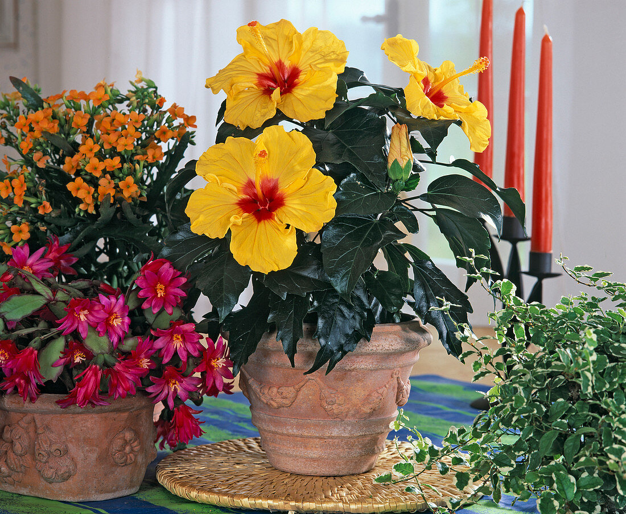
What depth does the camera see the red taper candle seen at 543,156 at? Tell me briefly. The distance from the camera to the red taper candle seen at 543,156 is 1.220 meters.
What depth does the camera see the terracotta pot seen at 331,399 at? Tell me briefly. The distance from the camera to the terracotta pot seen at 331,399 is 0.930 meters.
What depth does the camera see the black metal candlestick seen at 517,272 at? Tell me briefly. The distance from the camera to the black metal candlestick seen at 517,272 is 1.220 meters.
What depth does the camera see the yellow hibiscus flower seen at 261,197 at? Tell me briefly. The distance from the camera to the yellow hibiscus flower seen at 261,197 is 0.890 meters.
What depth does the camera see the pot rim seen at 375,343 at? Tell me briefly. The distance from the camera to the pot rim seen at 375,343 is 0.924 meters.
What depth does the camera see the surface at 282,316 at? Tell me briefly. The distance from the camera to the surface at 282,316 is 0.894 meters.
